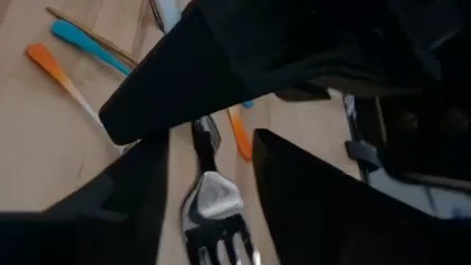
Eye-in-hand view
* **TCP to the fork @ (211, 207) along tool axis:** 16.5 cm
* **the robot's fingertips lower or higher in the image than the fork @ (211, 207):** higher
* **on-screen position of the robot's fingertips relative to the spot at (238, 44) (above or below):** below
